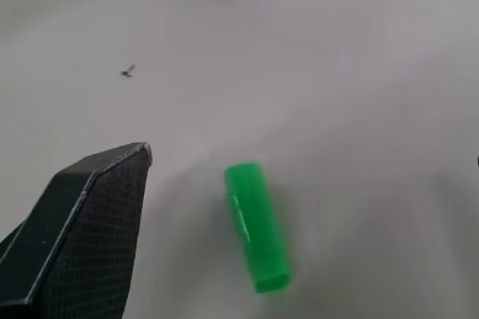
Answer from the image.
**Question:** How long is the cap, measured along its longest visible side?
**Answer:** Approx. 0.035 meters

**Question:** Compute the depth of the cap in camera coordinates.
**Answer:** Approx. 0.123 meters

